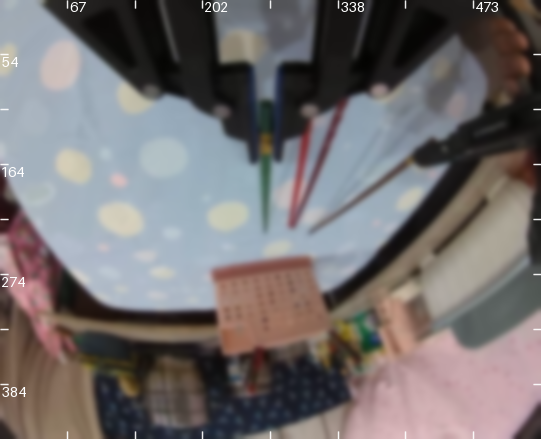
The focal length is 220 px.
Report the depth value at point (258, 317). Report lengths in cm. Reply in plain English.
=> The depth is 33.4 cm.
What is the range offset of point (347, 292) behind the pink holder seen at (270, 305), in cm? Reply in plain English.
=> 33.8 cm.
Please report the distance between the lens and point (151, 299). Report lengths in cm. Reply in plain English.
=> I'd say 44.0 cm.
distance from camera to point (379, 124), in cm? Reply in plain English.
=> 22.0 cm.
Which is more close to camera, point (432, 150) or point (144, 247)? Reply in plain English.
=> Point (432, 150) is closer.
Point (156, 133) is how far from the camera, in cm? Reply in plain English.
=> The camera is 17.2 cm from point (156, 133).
